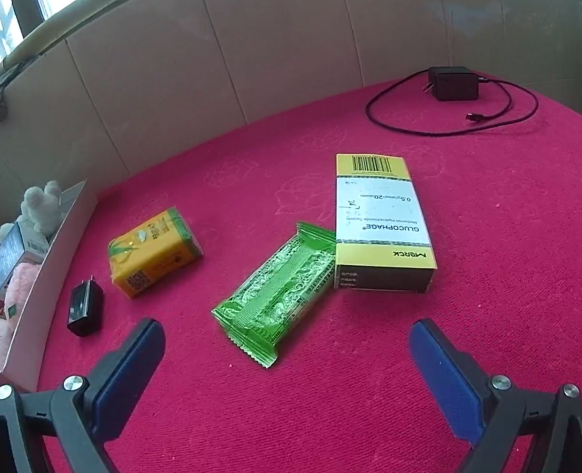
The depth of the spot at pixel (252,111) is 0.403 meters.
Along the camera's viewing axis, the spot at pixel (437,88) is 0.320 meters out.
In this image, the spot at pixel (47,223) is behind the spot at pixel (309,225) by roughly 0.062 meters.
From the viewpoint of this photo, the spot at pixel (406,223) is 0.166 meters away.
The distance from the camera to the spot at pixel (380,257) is 0.149 meters.
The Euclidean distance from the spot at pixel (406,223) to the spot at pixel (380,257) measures 0.033 meters.
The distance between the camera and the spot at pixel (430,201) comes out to 0.209 meters.
